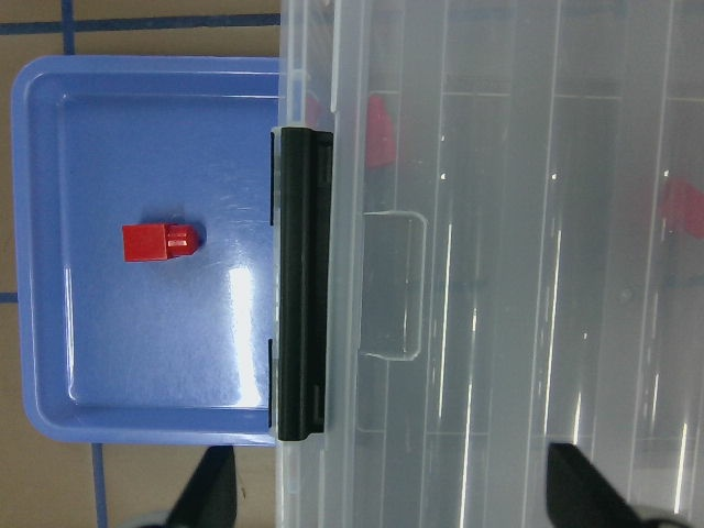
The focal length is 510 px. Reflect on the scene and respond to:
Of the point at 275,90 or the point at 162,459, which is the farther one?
the point at 162,459

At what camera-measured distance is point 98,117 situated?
45.1 cm

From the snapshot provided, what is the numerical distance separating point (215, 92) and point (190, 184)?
8.3cm

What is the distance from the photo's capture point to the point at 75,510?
19.01 inches

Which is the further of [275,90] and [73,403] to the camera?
[73,403]

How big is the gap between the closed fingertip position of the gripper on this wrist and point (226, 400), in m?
0.34

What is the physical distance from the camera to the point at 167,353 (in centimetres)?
46.6

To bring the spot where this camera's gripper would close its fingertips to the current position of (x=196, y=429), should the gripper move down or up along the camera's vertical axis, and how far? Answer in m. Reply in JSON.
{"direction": "down", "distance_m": 0.090}

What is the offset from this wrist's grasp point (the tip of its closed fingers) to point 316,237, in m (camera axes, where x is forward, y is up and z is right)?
(0.130, 0.074, -0.035)

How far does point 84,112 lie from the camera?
0.45 metres

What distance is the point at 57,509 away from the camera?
1.585 ft

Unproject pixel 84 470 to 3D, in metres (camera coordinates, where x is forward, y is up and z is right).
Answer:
(0.479, -0.195, -0.257)

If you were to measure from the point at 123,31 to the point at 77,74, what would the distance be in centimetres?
5.8

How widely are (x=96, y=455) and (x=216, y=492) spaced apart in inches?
16.86

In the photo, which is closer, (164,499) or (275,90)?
(275,90)

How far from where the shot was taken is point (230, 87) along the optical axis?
437 millimetres

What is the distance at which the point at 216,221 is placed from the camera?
45.7 centimetres

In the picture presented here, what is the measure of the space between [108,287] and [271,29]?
0.897 feet

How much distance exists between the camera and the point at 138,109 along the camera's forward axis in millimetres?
450

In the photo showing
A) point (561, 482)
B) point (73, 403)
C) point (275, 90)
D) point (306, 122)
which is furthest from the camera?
point (73, 403)

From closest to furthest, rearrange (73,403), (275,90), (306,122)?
(306,122) → (275,90) → (73,403)

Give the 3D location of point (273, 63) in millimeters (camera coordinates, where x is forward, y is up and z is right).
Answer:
(422, 166, -69)

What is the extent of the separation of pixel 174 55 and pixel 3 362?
324 millimetres

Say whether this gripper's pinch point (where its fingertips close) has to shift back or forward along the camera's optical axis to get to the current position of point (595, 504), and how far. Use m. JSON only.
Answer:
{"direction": "back", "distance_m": 0.045}

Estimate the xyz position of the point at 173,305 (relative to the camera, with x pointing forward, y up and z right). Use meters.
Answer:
(0.463, -0.038, -0.167)

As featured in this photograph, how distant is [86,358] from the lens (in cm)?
46.8

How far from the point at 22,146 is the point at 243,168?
18.6 cm
